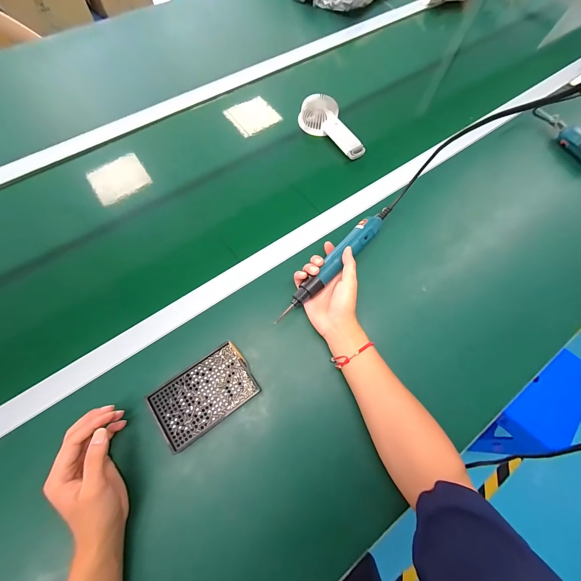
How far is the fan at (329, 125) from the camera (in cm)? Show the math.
Edges: (300, 110), (365, 150)
Actual size ≈ 16.5 cm
Size in pixels = sqrt((365 - 300)^2 + (150 - 110)^2) = 76 px
Focal length ≈ 270 px
Distance from the camera = focal length * actual size / size in pixels = 270 * 16.5 / 76 = 58.6 cm
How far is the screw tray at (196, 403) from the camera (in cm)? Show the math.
Edges: (160, 427), (248, 365)
Actual size ≈ 16.2 cm
Size in pixels = sqrt((248 - 160)^2 + (427 - 365)^2) = 108 px
Distance from the camera = focal length * actual size / size in pixels = 270 * 16.2 / 108 = 40.5 cm
